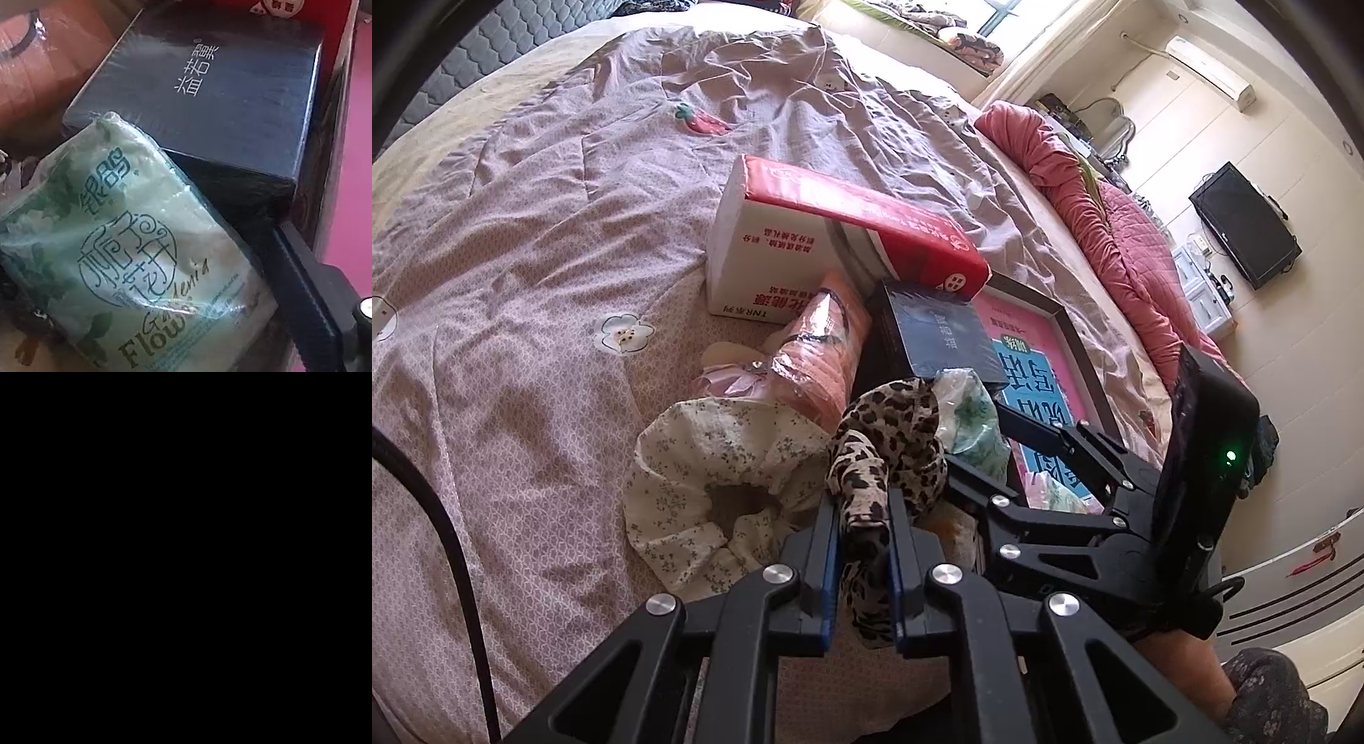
> Is the green tissue pack @ x=131, y=254 in excess of 2 inches from the lens?
yep
> What's the z-distance of the dark blue box @ x=206, y=92 from the camera?
5 inches
> How far apart, point to point, are the green tissue pack @ x=131, y=254 and the dark blue box @ x=206, y=92?
2 inches
> Which has more distance from the camera: point x=103, y=92 or point x=346, y=162?
point x=346, y=162
> distance from camera to point x=186, y=111?
5 inches
> Now determine: point x=358, y=109 or point x=219, y=290, which is farther from the camera?
point x=358, y=109
> please estimate depth for point x=211, y=160
4 inches
> does the camera sit more than 5 inches from point x=58, y=321
nope
